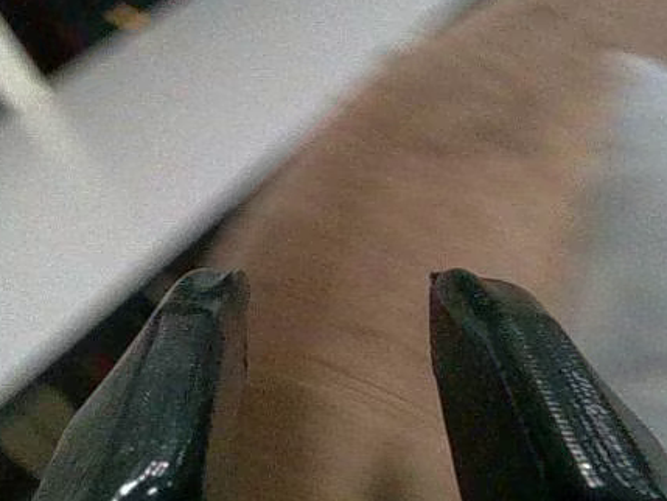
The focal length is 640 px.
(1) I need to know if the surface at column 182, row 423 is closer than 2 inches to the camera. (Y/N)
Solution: N.
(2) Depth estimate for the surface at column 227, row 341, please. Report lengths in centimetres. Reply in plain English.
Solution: Seen from the camera, the surface at column 227, row 341 lies at a depth of 7.9 centimetres.
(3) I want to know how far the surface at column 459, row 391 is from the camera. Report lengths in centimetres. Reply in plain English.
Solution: The z-distance from the camera to the surface at column 459, row 391 is 9.0 centimetres.
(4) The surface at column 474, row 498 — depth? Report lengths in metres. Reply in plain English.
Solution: The depth of the surface at column 474, row 498 is 0.085 metres.
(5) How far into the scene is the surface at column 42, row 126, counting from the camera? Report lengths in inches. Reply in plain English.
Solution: In this image, the depth of the surface at column 42, row 126 is roughly 31.0 inches.
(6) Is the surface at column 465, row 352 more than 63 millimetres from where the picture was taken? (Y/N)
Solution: Y.
